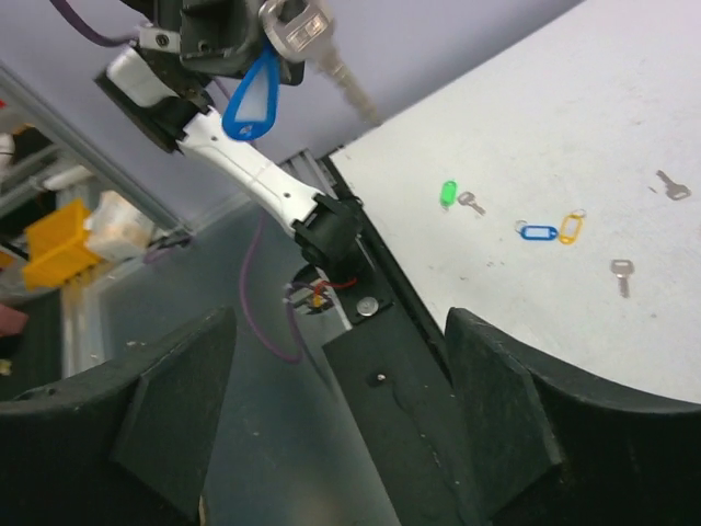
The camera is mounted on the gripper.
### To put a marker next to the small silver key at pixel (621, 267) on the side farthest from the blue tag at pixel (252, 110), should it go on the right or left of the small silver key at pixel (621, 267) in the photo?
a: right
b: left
a

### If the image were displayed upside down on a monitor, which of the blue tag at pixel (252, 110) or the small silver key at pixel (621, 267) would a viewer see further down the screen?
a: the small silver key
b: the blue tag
b

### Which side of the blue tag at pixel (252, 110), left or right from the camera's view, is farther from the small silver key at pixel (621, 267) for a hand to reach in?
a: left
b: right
a

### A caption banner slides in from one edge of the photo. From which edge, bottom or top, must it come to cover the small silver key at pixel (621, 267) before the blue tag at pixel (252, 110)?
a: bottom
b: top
a

